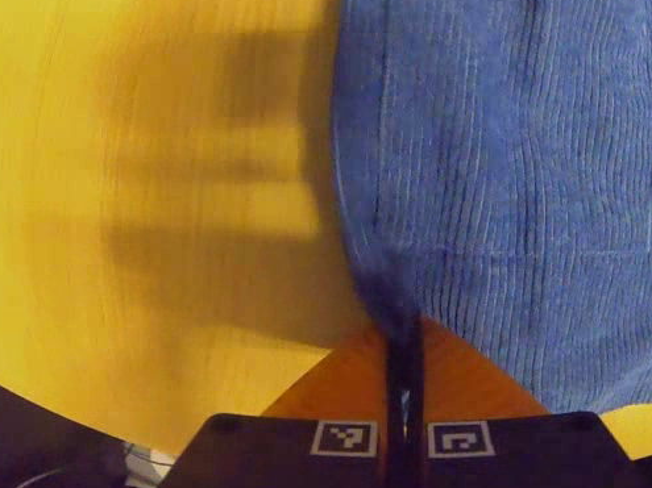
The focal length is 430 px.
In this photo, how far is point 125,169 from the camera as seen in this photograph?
0.478ft

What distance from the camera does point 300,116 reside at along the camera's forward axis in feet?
0.422

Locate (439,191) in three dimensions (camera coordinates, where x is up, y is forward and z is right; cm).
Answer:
(1.7, 12.0, 3.3)

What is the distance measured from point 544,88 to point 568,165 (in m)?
0.029

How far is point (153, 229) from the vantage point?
14.8 cm

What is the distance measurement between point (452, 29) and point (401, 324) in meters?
0.106

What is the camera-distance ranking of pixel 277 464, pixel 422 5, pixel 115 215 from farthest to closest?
pixel 115 215, pixel 422 5, pixel 277 464

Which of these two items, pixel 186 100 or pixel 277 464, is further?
pixel 186 100

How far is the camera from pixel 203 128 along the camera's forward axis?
136 mm

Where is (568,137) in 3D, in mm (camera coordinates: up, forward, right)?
(37, 112, 75)

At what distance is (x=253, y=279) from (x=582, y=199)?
0.371ft

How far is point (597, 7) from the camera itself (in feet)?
0.320

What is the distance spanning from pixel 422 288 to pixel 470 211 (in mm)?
31

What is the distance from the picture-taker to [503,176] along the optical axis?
0.116 metres

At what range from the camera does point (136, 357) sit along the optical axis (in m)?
0.163

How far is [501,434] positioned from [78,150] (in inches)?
7.01

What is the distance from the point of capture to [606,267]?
4.53 inches

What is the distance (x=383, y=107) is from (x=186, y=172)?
7.2cm

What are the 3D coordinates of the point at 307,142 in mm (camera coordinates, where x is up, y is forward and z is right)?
(36, 130, -6)

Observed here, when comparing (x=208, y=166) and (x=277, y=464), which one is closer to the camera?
(x=277, y=464)

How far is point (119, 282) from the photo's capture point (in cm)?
15.6

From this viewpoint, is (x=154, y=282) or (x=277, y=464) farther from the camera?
(x=154, y=282)

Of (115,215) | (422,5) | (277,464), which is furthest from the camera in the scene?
(115,215)
